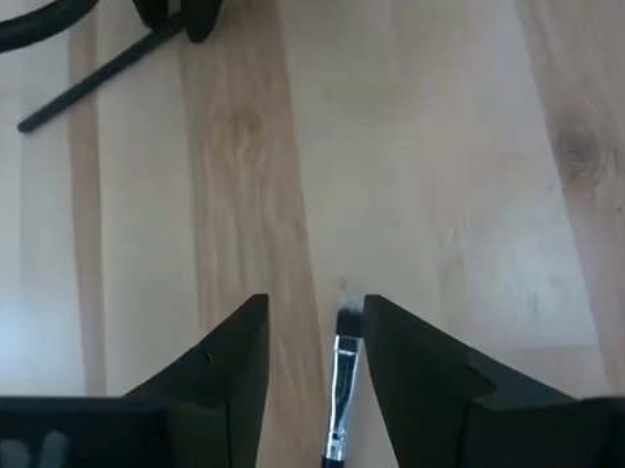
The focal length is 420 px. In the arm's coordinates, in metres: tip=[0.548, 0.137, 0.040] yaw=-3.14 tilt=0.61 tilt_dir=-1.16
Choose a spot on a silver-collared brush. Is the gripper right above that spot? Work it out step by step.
Silver-collared brush: pixel (347, 371)
Where the gripper would land: (336, 310)
Error right in the picture ≈ 0.003 m
Error up in the picture ≈ -0.020 m
Picture right, in the arm's axes = (cos(yaw), sin(yaw)) = (cos(-3.14), sin(-3.14)) = (-1.000, -0.002)
Picture up, in the arm's axes = (-sin(yaw), cos(yaw)) = (0.002, -1.000)
Move = error right × picture right + error up × picture up = 0.003 × (-1.000, -0.002) + (-0.020) × (0.002, -1.000) = (-0.003, 0.020) m
Target = tip + move = (0.548, 0.137) + (-0.003, 0.020) = (0.545, 0.157) m
Length of the move = √((-0.003)² + 0.020²) = 0.02022 m
Lined up (within 0.02 m)? 0.02022 ≥ 0.02, so no
